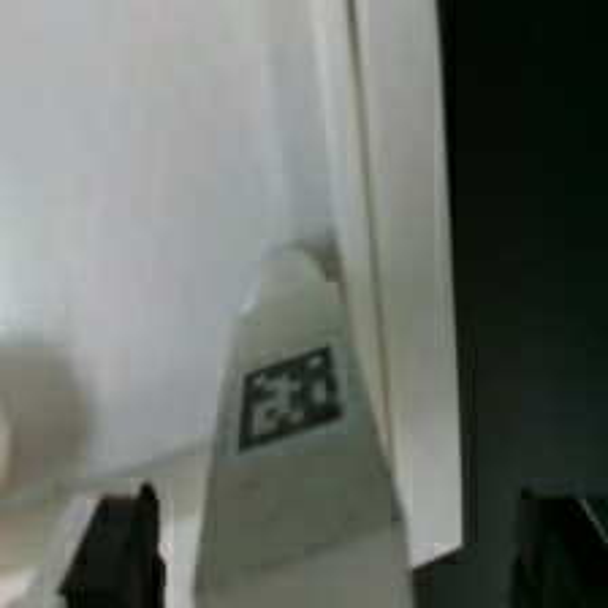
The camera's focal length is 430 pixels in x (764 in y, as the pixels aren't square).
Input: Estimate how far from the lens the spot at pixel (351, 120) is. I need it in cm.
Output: Around 13.9 centimetres.
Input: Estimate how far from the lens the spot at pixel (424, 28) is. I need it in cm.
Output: Around 11.3 centimetres.
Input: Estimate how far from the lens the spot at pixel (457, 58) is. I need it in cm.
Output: Around 14.0 centimetres.
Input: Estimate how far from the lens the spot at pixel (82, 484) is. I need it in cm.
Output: Around 15.0 centimetres.
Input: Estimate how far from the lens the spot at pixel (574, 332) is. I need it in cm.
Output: Around 16.1 centimetres.
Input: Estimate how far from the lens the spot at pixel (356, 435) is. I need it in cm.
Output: Around 8.3 centimetres.
